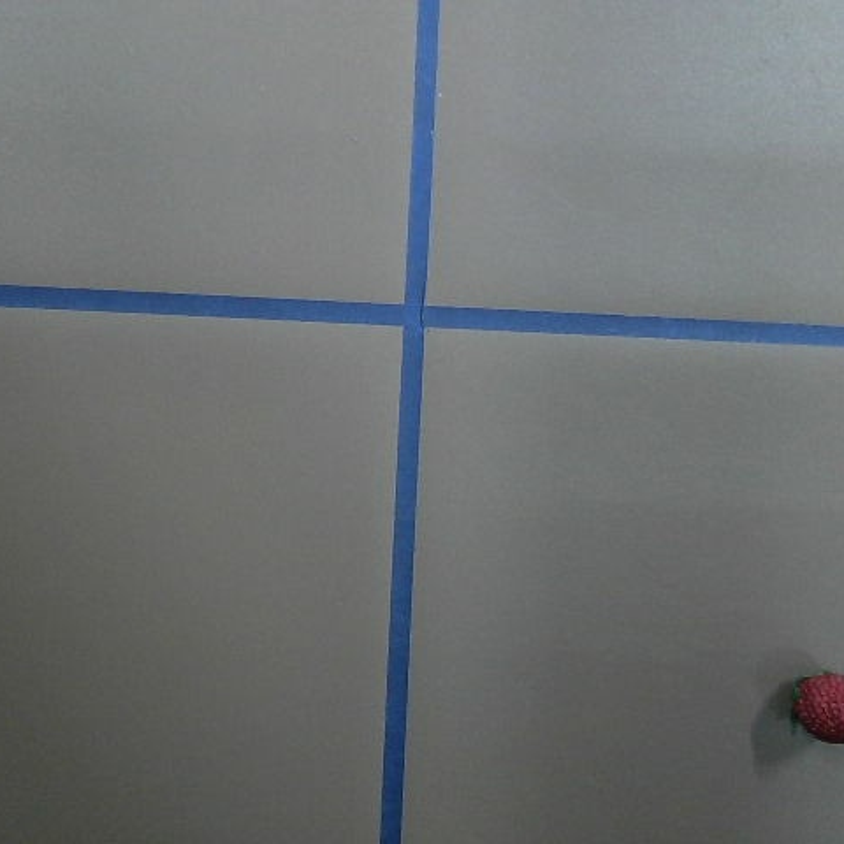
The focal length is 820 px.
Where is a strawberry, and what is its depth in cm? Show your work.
Location: (832, 707)
Edges: (834, 674), (834, 742)
Size in the image = 742 − 674 = 68 px
Physical size ≈ 2.9 cm
Depth = focal length × physical size / size in the image = 820 × 2.9 / 68 = 35.0 cm
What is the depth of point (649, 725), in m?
0.384
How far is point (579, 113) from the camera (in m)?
0.375
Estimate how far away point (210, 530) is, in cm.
37.6
